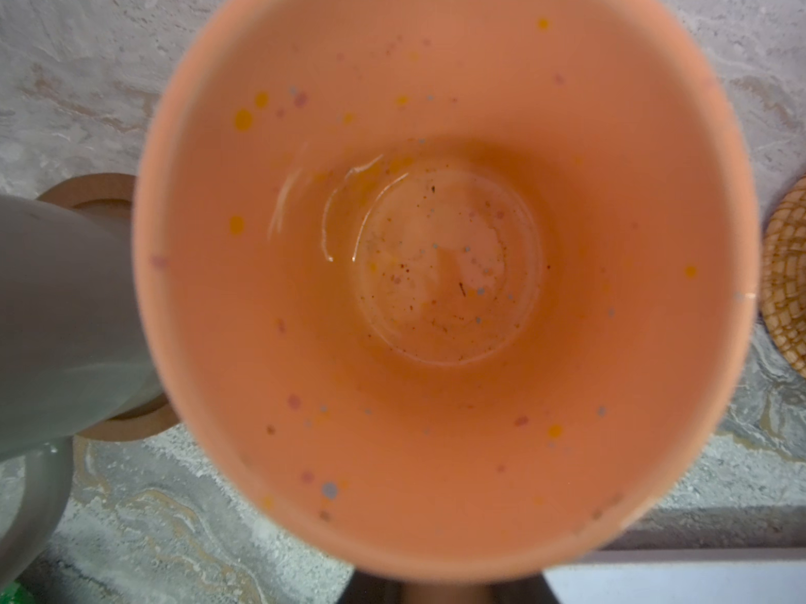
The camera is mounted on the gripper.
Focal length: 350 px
Query: Give me the range from the camera to the peach mug at column 440, row 254. Use a full sentence.
Result: In this image, the depth of the peach mug at column 440, row 254 is roughly 13.4cm.
Query: Move the jaws to point at the peach mug at column 440, row 254: how far each way? Use a full sentence.
Result: Before approaching the peach mug at column 440, row 254, the arm must first move 0.3cm to the left and 3.9cm up.
